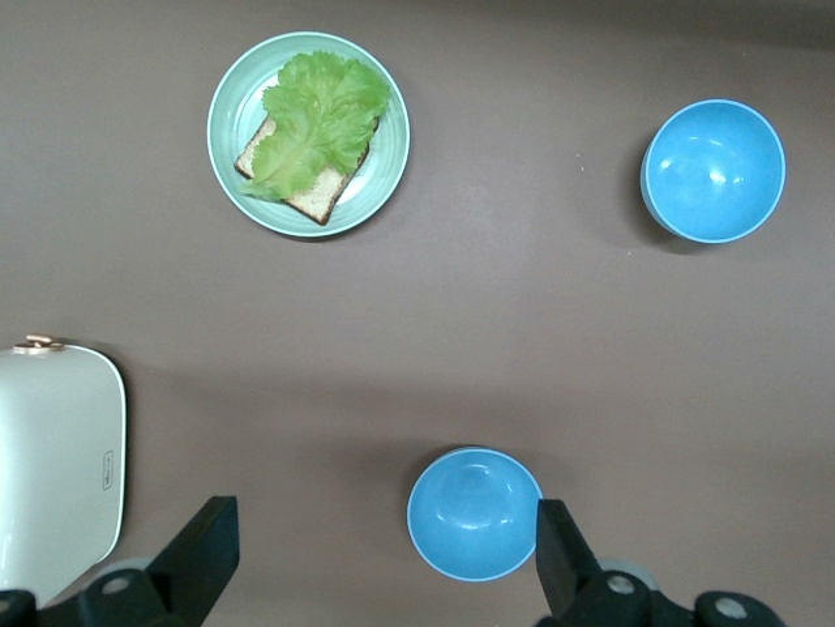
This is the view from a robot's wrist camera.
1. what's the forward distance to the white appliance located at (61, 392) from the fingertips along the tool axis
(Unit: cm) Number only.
27
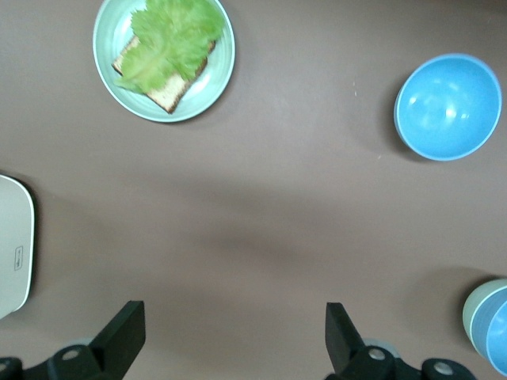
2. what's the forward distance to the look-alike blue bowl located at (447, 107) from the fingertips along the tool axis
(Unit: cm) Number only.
28
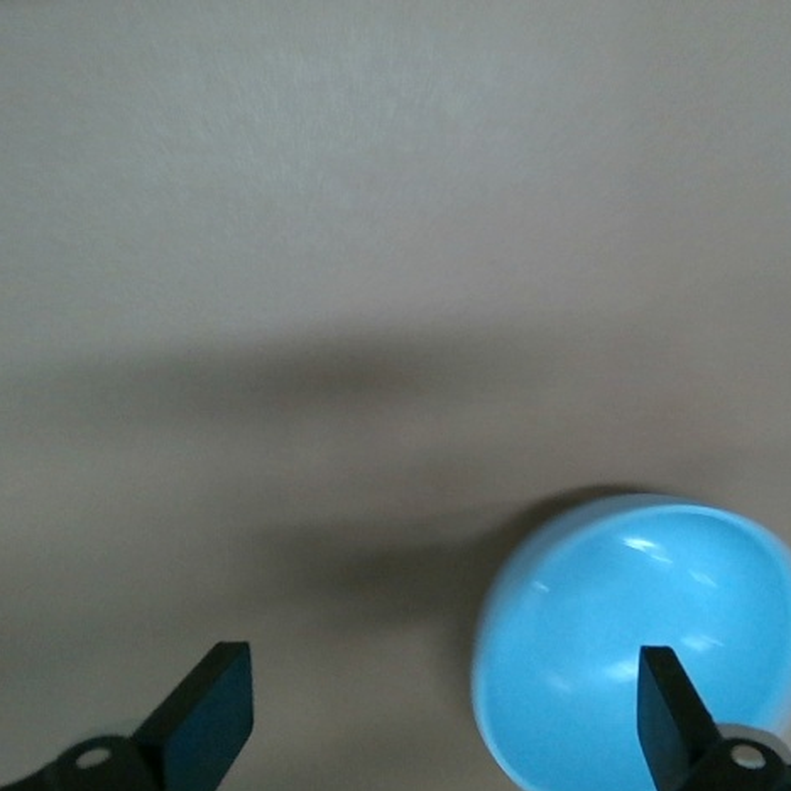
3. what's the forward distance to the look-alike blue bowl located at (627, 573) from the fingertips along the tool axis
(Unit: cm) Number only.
12
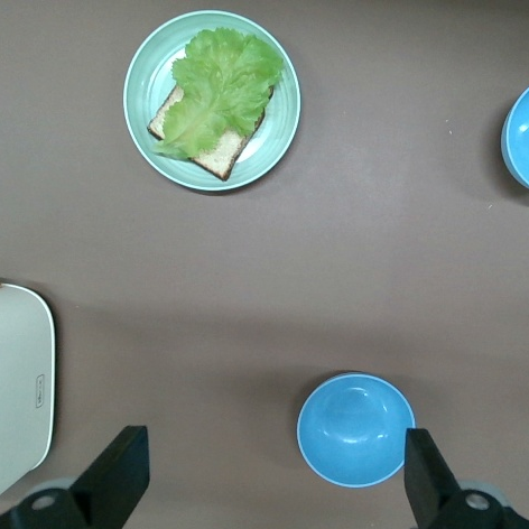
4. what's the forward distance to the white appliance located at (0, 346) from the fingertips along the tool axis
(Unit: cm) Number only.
26
